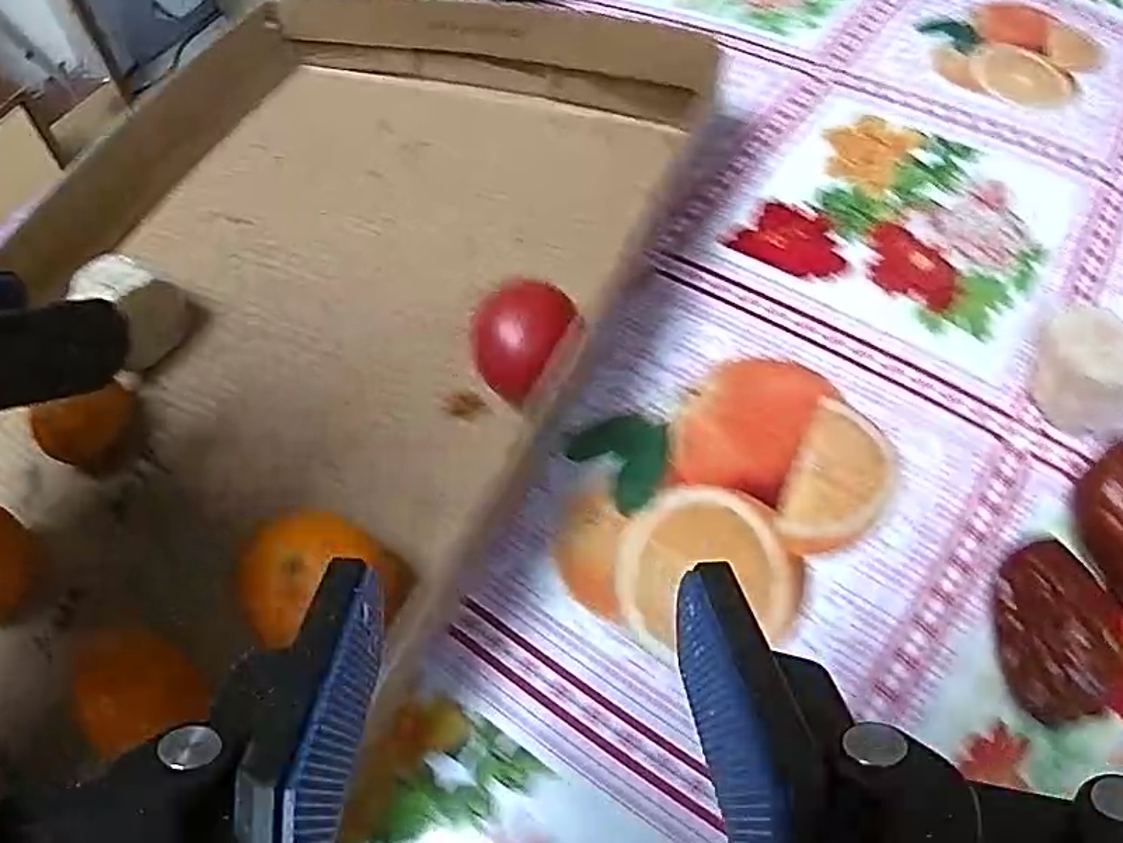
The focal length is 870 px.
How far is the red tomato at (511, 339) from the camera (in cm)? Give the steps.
True size ≈ 3.0 cm
Edges: (484, 379), (550, 284)
Apparent size = √((550 - 484)² + (379 - 284)²) = 116 px
Distance = focal length × true size / apparent size = 870 × 3.0 / 116 = 22.5 cm
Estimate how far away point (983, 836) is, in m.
0.067
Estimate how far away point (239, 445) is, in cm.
23.8
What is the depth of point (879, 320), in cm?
23.3
